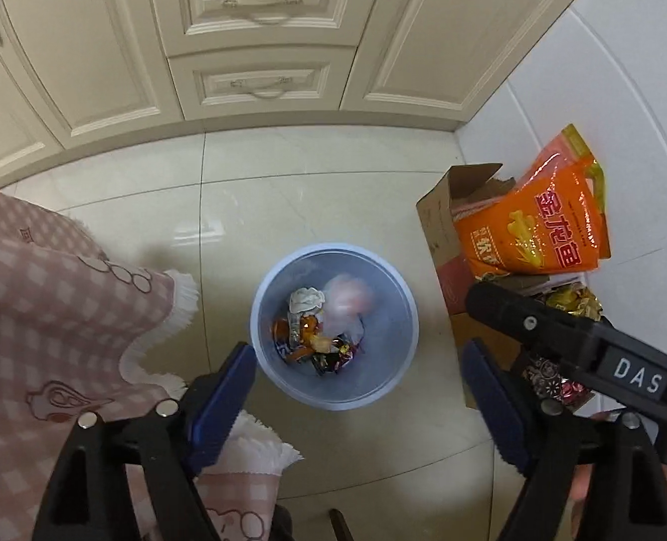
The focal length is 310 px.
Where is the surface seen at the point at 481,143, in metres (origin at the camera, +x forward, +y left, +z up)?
(0.781, -0.431, 0.376)

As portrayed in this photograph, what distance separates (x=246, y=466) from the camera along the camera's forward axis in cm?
18.9

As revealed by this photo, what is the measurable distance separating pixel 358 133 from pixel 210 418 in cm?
88.1

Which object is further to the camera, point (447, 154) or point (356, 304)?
point (447, 154)

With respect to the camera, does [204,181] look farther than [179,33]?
Yes

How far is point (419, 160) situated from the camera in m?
0.85

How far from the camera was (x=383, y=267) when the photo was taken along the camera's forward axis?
472 millimetres

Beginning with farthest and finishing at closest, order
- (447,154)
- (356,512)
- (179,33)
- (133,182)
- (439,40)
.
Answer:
(447,154), (133,182), (356,512), (439,40), (179,33)

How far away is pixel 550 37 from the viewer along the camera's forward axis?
413mm

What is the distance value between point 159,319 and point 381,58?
0.66m

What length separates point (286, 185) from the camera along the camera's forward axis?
2.489 ft

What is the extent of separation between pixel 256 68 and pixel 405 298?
56.1 centimetres

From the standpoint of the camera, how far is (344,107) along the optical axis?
73.1 centimetres

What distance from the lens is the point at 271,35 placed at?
0.46 meters

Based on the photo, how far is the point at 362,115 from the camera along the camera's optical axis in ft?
2.58

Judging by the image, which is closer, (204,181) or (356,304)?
(356,304)

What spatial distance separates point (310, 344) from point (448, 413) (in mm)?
414

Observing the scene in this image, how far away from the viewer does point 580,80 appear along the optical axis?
389 mm

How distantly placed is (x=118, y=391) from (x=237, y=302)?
499mm

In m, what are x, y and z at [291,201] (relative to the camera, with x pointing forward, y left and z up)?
(0.752, 0.107, 0.172)

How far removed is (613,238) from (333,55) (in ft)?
2.28

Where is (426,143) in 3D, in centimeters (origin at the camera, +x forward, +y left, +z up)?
(87.1, -28.3, 39.6)

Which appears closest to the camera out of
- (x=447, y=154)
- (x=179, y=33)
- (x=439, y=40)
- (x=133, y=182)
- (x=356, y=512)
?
(x=179, y=33)
